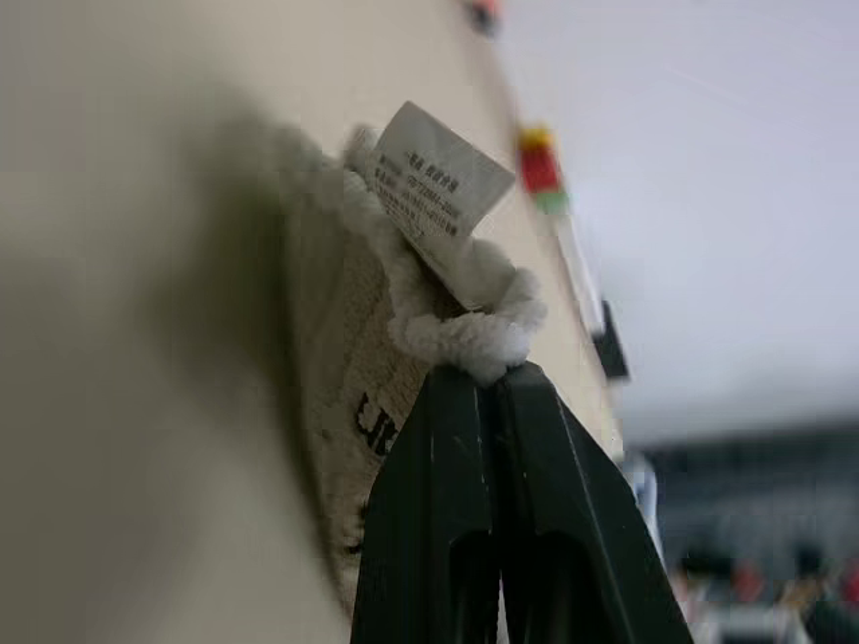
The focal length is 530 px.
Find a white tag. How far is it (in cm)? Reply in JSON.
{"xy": [436, 184], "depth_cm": 9.6}
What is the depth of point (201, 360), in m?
0.108
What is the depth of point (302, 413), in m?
0.127
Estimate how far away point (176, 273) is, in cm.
10.7
